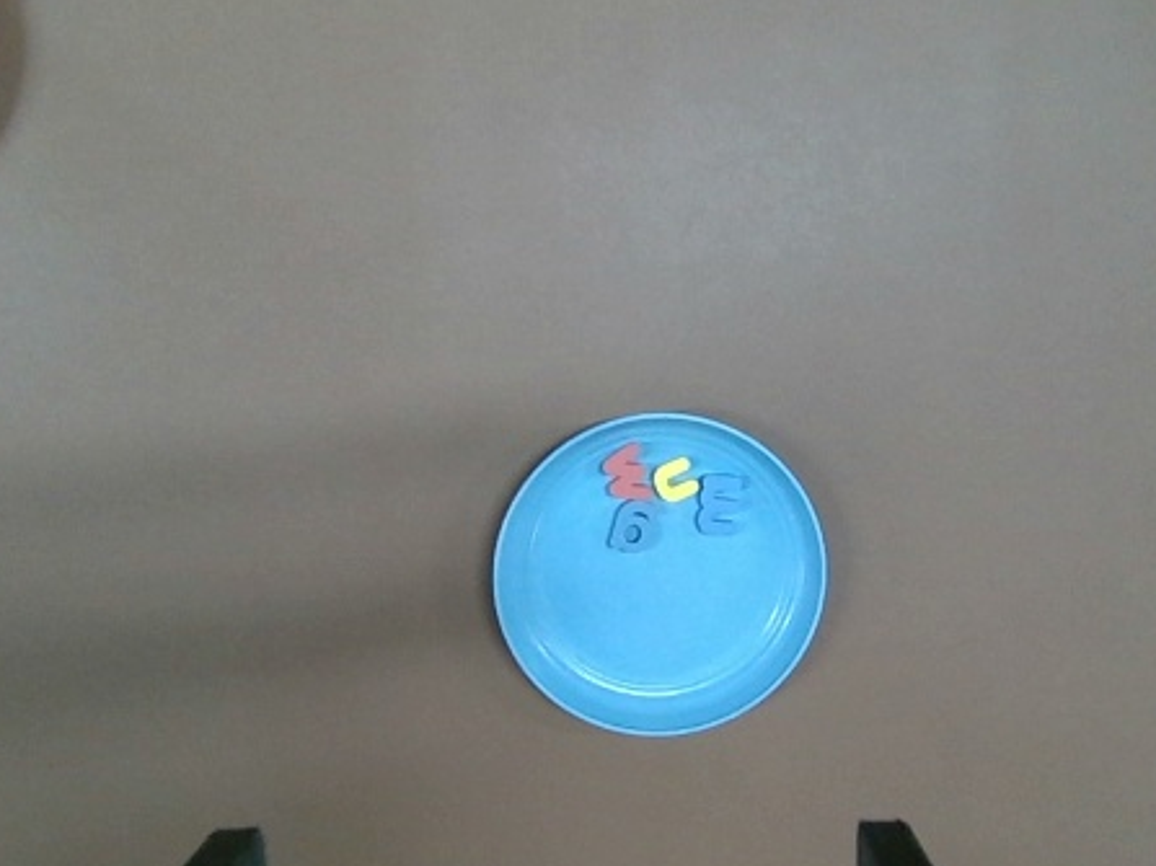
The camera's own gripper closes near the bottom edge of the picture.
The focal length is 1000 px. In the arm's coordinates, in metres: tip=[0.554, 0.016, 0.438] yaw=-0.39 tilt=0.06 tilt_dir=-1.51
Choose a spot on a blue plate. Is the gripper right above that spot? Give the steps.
Blue plate: pixel (663, 549)
Spot straight below the gripper: (586, 453)
Error right in the picture ≈ 0.045 m
Error up in the picture ≈ -0.062 m
Picture right, in the arm's axes = (cos(yaw), sin(yaw)) = (cos(-0.39), sin(-0.39)) = (0.925, -0.380)
Picture up, in the arm's axes = (-sin(yaw), cos(yaw)) = (0.380, 0.925)
Move = error right × picture right + error up × picture up = 0.045 × (0.925, -0.380) + (-0.062) × (0.380, 0.925) = (0.018, -0.074) m
New position = tip + move = (0.554, 0.016) + (0.018, -0.074) = (0.572, -0.058) m
Length of the move = √(0.018² + (-0.074)²) = 0.076 m
Lined up (within 0.02 m)? 0.076 ≥ 0.02, so no
